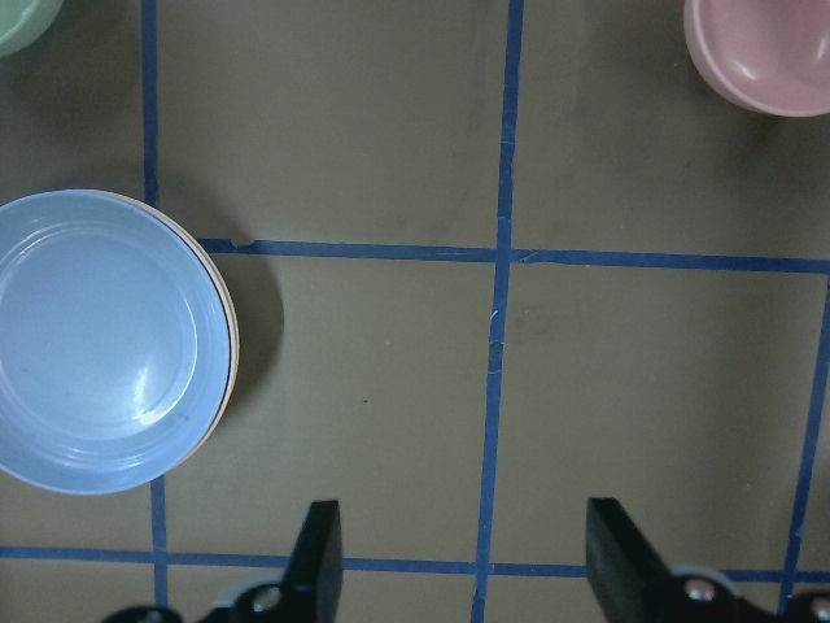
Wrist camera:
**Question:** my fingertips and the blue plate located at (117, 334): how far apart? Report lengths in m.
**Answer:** Approximately 0.349 metres.

